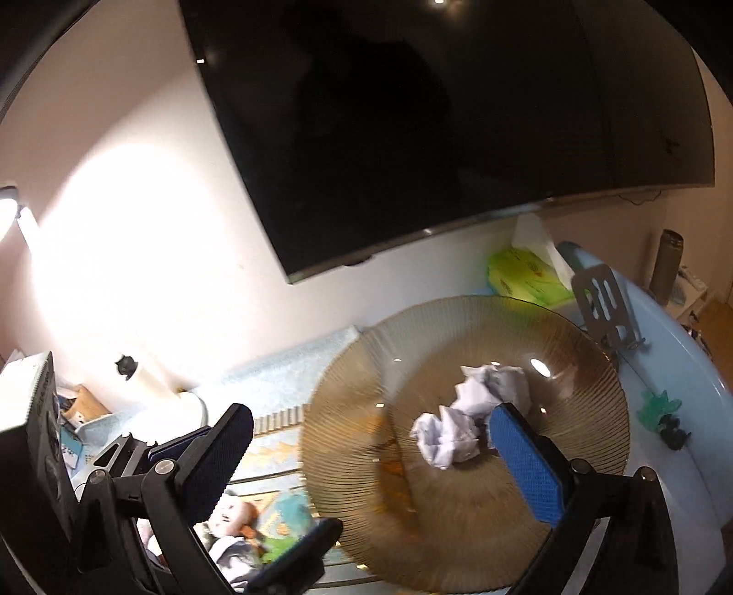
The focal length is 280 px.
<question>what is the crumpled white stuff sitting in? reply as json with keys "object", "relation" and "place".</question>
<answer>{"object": "crumpled white paper", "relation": "in", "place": "ribbed amber glass bowl"}</answer>
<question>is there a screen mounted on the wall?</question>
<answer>yes, there's a big dark screen on the wall.</answer>
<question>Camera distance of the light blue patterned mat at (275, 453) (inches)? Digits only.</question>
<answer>11.4</answer>
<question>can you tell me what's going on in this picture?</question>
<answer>black gripper fingers with blue pads reach over a ribbed amber bowl holding crumpled white paper, with a large dark screen on the wall behind and various small items around.</answer>
